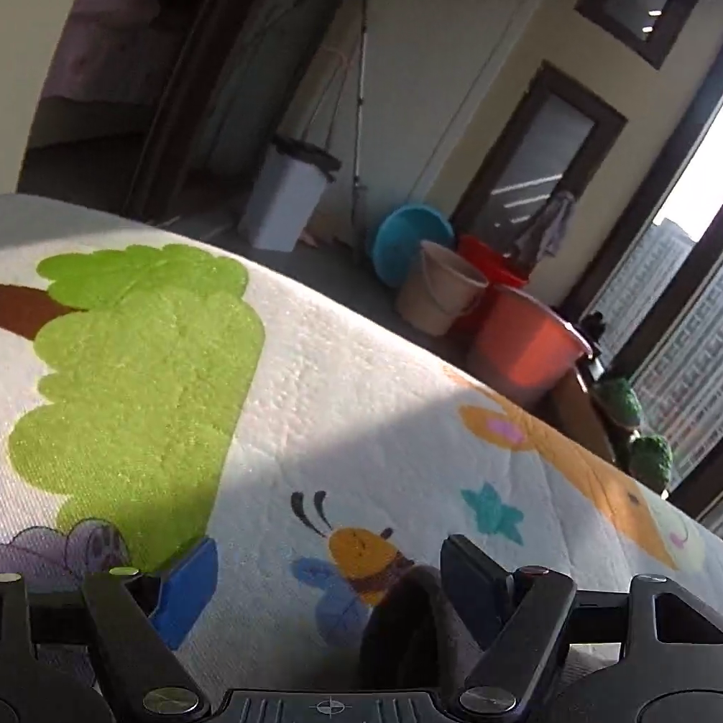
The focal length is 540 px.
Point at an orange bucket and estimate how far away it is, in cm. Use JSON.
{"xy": [524, 350], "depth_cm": 165.9}
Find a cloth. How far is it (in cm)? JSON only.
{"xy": [65, 392], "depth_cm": 20.8}
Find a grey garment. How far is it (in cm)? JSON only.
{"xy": [540, 239], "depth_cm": 207.1}
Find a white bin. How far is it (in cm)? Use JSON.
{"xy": [296, 175], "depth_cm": 164.1}
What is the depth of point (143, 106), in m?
1.92
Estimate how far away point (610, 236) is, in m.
2.02
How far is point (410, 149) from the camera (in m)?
1.98
